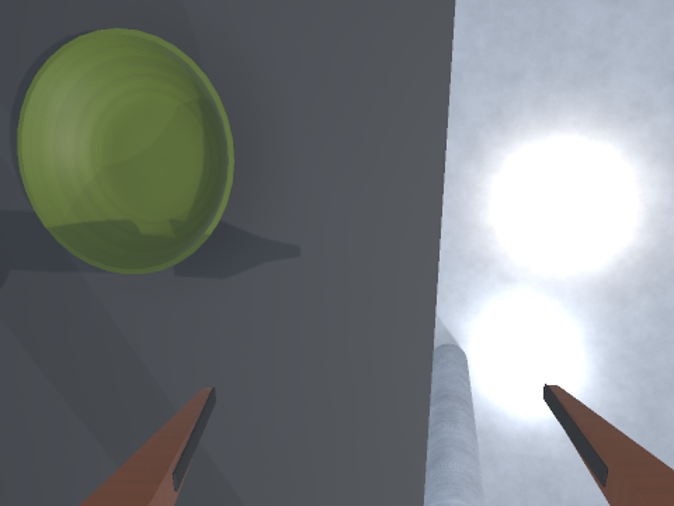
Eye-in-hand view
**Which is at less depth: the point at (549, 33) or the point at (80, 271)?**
point at (80, 271)

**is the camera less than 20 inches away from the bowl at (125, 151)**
Yes

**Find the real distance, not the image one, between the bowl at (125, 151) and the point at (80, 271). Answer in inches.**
3.5

